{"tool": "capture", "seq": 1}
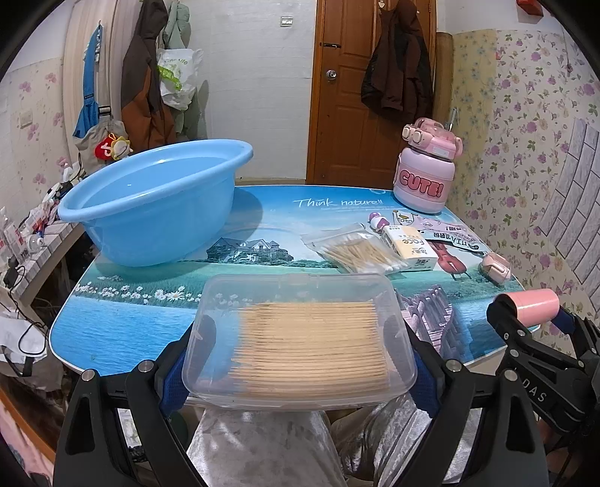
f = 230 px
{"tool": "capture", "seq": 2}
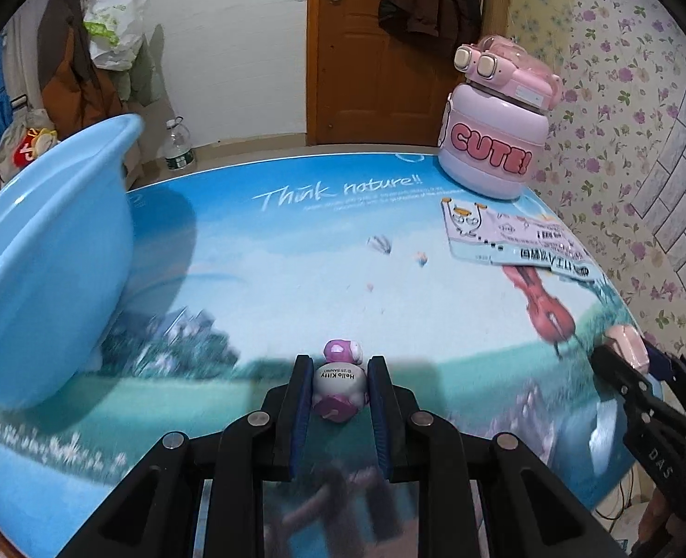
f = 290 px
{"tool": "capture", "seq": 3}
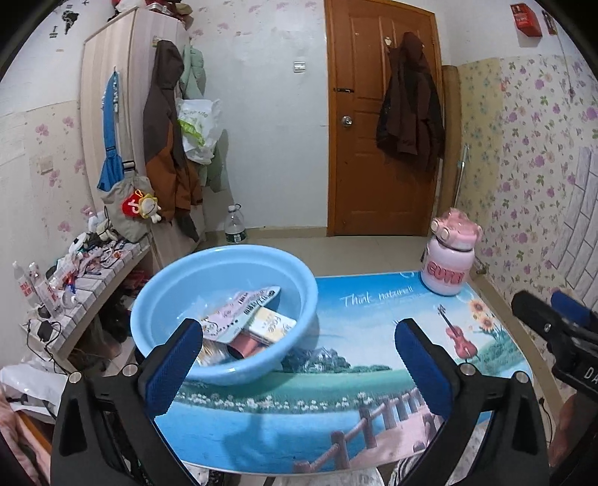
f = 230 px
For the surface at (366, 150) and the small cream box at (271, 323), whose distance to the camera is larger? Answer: The surface at (366, 150) is further away.
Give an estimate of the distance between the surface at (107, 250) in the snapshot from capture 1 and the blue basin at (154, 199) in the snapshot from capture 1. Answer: I get 0.080 metres.
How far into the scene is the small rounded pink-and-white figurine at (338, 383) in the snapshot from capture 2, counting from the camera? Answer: Roughly 0.103 metres.
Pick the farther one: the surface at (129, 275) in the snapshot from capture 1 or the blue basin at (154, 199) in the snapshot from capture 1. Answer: That's the surface at (129, 275) in the snapshot from capture 1.
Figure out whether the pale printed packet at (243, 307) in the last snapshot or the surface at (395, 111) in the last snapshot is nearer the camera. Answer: The pale printed packet at (243, 307) in the last snapshot is in front.
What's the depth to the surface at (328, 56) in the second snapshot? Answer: Somewhere near 1.092 metres.
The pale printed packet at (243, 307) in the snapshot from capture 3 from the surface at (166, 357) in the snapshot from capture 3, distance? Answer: Roughly 0.241 metres in a straight line.
